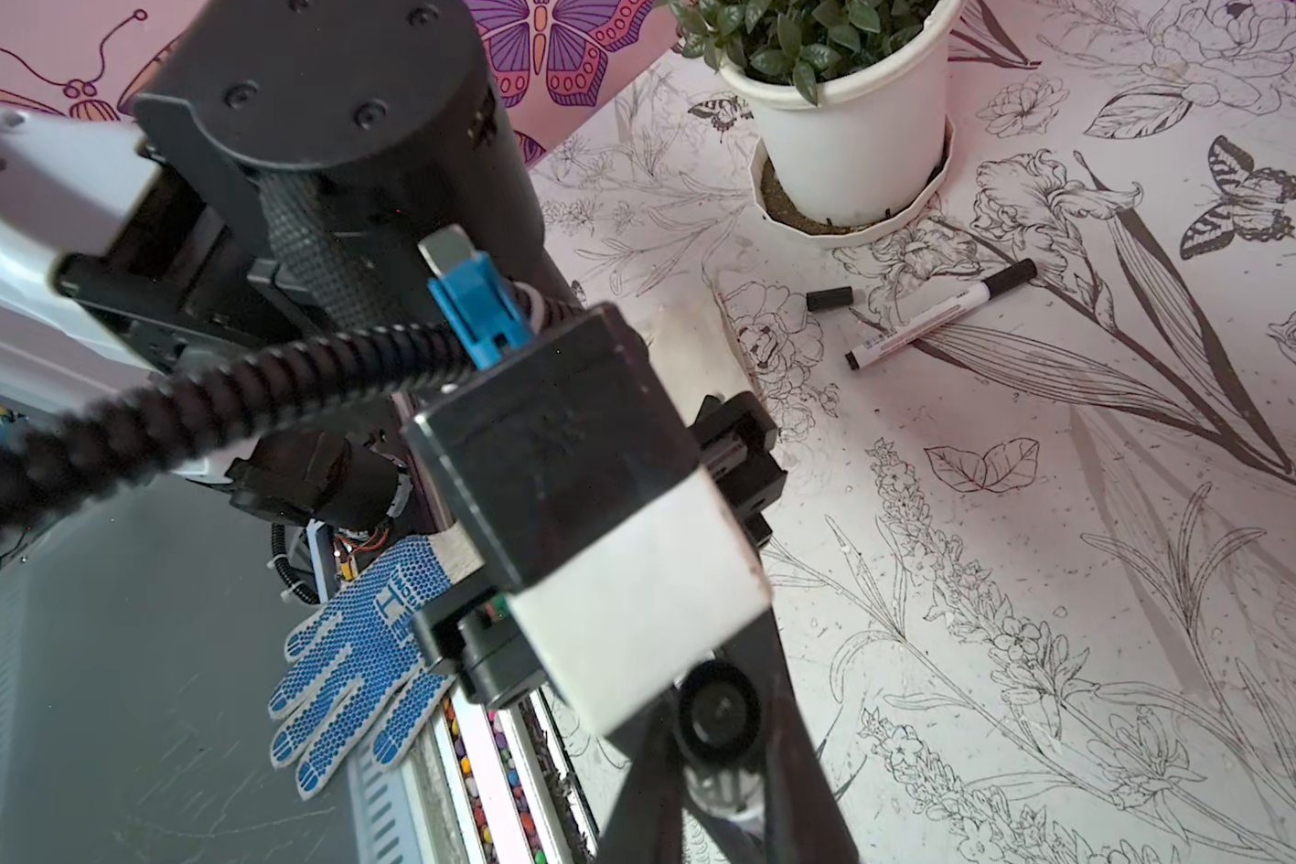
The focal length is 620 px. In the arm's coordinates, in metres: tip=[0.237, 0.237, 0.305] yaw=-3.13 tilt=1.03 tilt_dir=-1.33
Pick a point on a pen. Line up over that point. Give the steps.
Pen: pixel (1016, 272)
Going straight down, the gripper lands at: (709, 739)
Gap right in the image ≈ 0.119 m
Gap up in the image ≈ 0.268 m
Image right, in the arm's axes = (cos(yaw), sin(yaw)) = (cos(-3.13), sin(-3.13)) = (-1.000, -0.012)
Image up, in the arm's axes = (-sin(yaw), cos(yaw)) = (0.012, -1.000)
Move = gap right · image right + gap up · image up = 0.119 · (-1.000, -0.012) + 0.268 · (0.012, -1.000) = (-0.116, -0.269) m
New position = tip + move = (0.237, 0.237) + (-0.116, -0.269) = (0.121, -0.032) m
Length of the move = √((-0.116)² + (-0.269)²) = 0.293 m
Lined up to begin with (within 0.02 m)? 0.293 ≥ 0.02, so no
